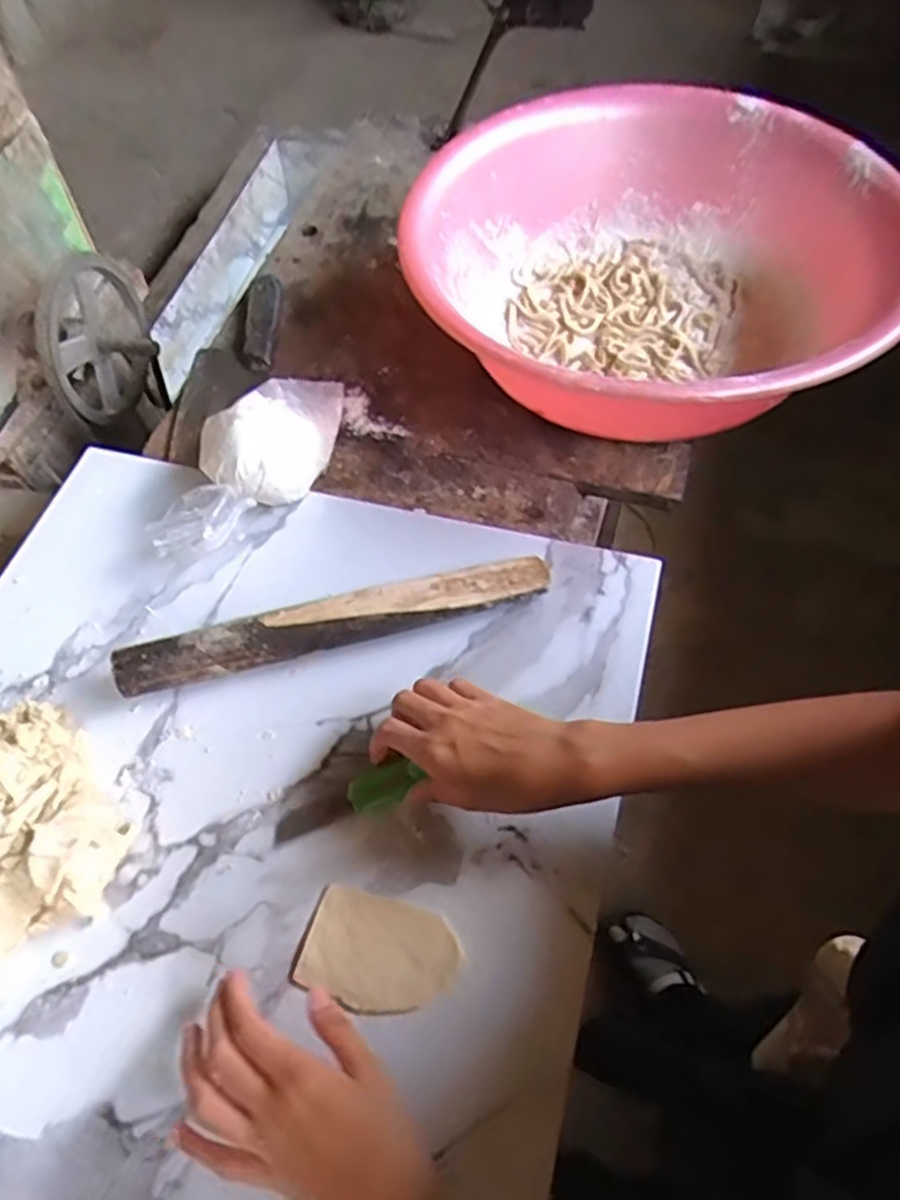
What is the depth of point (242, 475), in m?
0.549
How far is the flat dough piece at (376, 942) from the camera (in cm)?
42.7
